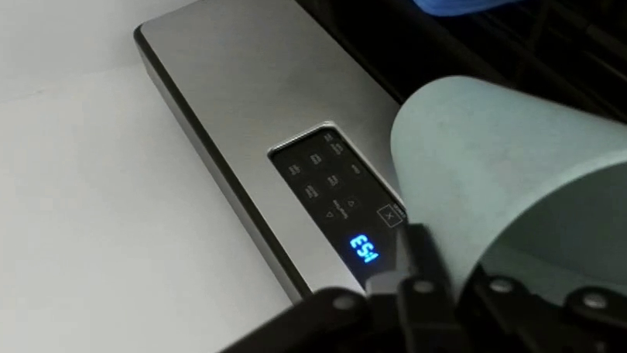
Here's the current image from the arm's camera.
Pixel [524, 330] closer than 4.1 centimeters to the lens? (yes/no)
No

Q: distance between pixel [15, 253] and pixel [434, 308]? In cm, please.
Around 57.7 centimeters, point to point.

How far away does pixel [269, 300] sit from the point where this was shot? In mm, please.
539 millimeters or so.

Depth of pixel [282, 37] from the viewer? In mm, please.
Somewhere near 622 millimeters.

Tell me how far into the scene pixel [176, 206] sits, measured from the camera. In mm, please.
Pixel [176, 206] sits about 621 millimeters away.

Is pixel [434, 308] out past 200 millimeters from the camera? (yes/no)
No

